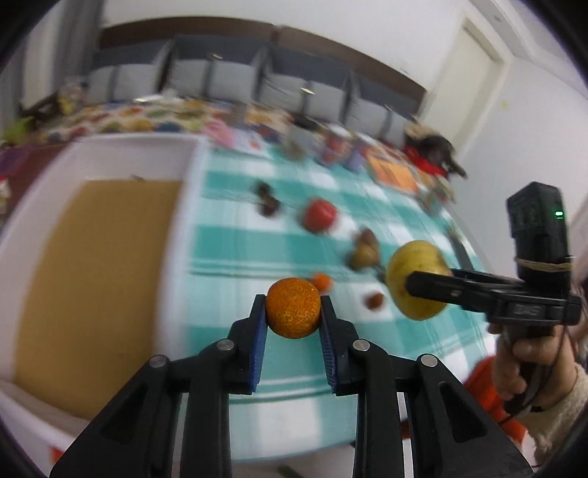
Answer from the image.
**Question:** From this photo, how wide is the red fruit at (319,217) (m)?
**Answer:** 0.062 meters.

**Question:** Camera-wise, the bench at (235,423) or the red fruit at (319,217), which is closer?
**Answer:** The bench.

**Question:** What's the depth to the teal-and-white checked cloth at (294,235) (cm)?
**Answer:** 41.2 centimeters.

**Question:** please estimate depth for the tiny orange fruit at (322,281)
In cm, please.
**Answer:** 33.5 centimeters.

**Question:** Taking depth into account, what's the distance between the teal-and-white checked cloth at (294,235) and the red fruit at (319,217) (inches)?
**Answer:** 2.2 inches.

